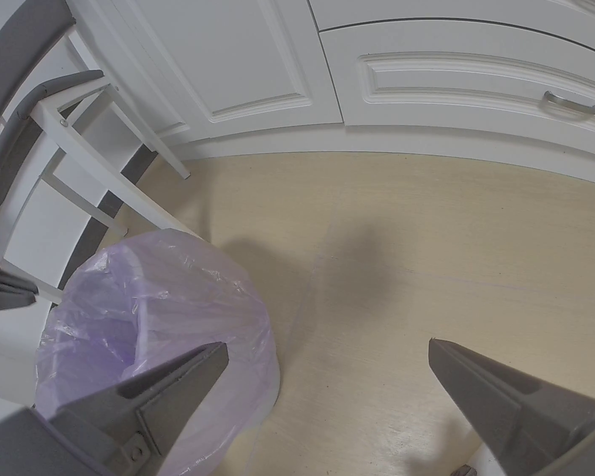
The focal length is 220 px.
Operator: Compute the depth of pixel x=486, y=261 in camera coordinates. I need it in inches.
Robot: Its depth is about 9.8 in.
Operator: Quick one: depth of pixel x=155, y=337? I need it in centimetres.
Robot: Approximately 12.6 cm.
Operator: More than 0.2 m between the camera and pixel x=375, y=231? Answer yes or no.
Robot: yes
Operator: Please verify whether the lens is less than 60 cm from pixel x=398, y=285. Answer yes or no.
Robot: yes
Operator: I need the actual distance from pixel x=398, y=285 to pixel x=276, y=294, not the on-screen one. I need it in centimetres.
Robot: I get 20.0 cm.
